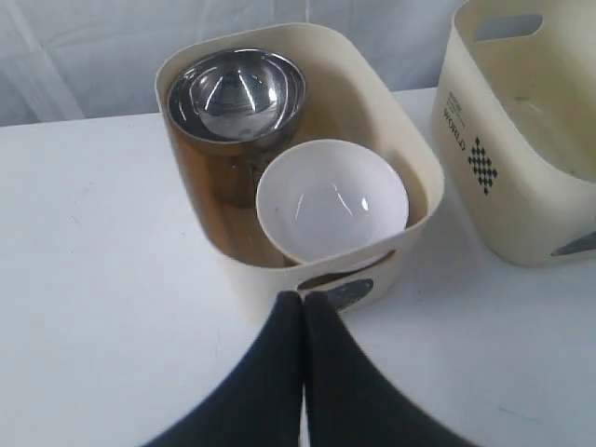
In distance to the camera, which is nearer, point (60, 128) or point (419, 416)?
point (419, 416)

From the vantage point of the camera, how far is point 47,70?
23.02 inches

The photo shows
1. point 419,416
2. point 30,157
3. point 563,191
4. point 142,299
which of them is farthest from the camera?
point 30,157

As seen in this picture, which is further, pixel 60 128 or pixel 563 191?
pixel 60 128

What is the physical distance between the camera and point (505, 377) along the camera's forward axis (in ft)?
1.280

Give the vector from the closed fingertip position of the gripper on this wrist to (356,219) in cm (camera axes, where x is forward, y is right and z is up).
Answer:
(24.0, 4.5, 1.9)

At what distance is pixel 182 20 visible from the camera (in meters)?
0.552

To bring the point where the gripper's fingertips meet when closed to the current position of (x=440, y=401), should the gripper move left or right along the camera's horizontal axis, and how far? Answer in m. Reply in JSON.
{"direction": "right", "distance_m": 0.116}

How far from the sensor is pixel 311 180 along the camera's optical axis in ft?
1.214

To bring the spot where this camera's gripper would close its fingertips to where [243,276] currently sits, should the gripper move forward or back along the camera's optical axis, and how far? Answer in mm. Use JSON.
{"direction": "forward", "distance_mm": 186}

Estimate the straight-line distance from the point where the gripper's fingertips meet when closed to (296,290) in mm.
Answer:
207

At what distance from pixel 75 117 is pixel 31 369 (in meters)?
0.373

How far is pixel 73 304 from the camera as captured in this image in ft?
1.418

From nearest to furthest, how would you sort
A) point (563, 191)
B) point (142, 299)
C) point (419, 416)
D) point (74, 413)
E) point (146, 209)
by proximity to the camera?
point (419, 416) → point (563, 191) → point (74, 413) → point (142, 299) → point (146, 209)

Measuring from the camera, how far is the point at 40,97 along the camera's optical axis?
2.018 ft

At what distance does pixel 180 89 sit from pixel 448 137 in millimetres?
280

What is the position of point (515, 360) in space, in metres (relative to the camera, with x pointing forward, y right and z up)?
(0.398, 0.188, -0.136)

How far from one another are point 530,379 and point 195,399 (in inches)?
11.03

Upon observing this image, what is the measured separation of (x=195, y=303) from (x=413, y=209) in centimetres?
21.9

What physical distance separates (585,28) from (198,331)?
19.20 inches

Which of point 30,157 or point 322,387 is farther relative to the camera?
point 30,157

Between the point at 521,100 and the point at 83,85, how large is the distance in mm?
557

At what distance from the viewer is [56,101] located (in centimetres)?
62.3

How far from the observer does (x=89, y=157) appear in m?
0.544

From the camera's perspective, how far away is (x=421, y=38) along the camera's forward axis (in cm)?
60.9

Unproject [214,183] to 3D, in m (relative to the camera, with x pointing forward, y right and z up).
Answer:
(0.458, -0.082, 0.019)

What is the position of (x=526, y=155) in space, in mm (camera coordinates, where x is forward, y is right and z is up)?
(355, 177, 36)
